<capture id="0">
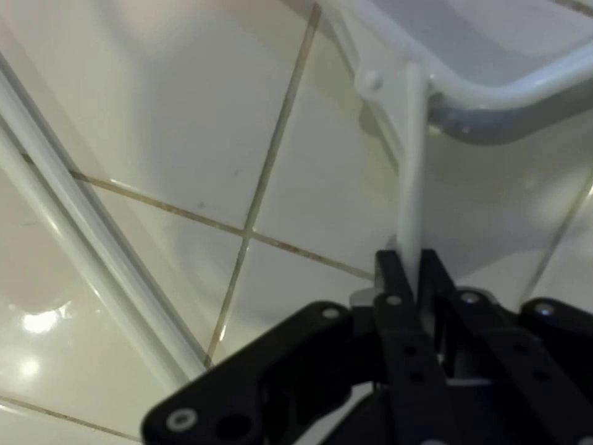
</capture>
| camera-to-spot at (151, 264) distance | 187 millimetres |
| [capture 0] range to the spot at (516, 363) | 90 millimetres |
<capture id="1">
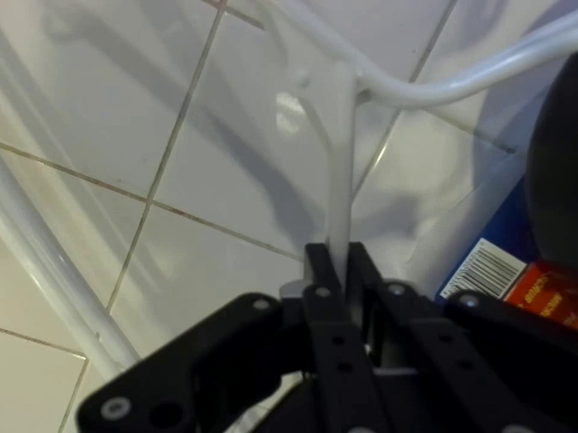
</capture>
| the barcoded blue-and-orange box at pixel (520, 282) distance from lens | 251 millimetres |
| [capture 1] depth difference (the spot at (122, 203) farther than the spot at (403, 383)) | 156 millimetres |
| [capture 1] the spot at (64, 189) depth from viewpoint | 243 millimetres |
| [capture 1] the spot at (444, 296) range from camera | 267 millimetres |
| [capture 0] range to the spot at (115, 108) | 168 millimetres |
